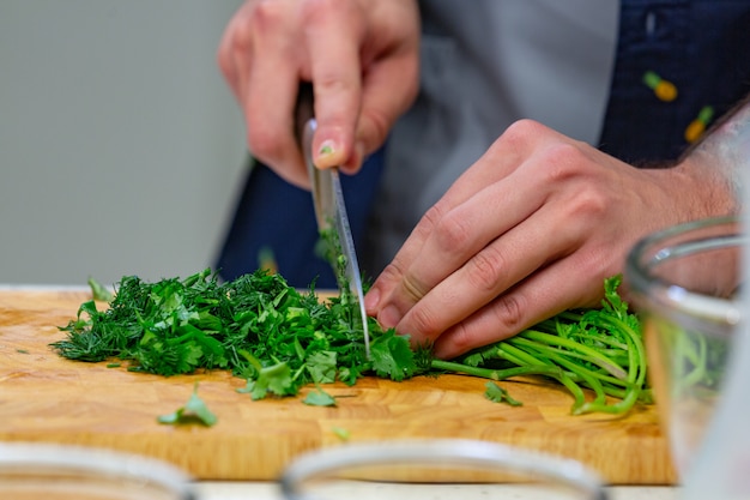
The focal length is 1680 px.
[request] How much distance separates the camera from the green leaf fragment at column 191, row 413, in cm? Format: JSON
[reply] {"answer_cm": 87.4}
[request] Work out how far the spot at column 2, row 409 is from the camera's viewpoint. Measure in cm. Format: JSON
[reply] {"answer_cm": 88.0}
[request] the pile of chopped greens vs the spot at column 478, row 8, which is further away
Format: JSON
[reply] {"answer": "spot at column 478, row 8"}
[request] closer one? the spot at column 118, row 410 / the spot at column 683, row 398
Format: JSON
[reply] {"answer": "spot at column 683, row 398"}
[request] Distance of the pile of chopped greens at column 334, row 341 relative to the green leaf fragment at column 191, row 413, in cm? Format: JSON
[reply] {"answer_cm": 12.8}
[request] Kindly provide the distance between the spot at column 2, row 409 and the spot at column 478, row 8. Measure in cm. Format: JSON
[reply] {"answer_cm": 69.4}
[request] Let me check the distance from the spot at column 683, row 398 to the spot at column 118, row 410. Measure in cm. Format: JSON
[reply] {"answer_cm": 33.0}
